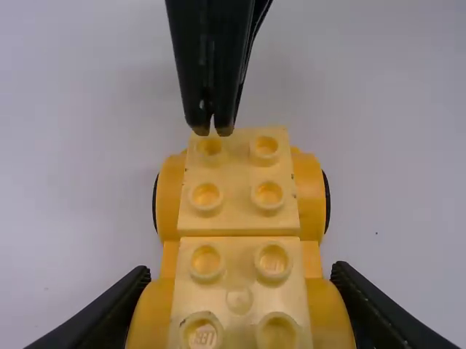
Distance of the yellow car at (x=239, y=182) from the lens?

~0.080 m

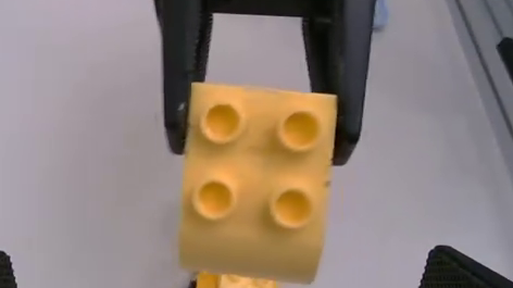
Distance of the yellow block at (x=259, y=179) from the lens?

~0.090 m

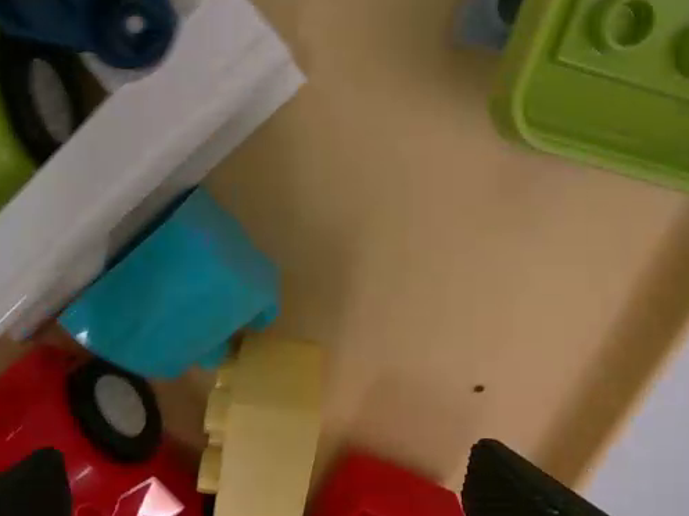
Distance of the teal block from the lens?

~0.106 m

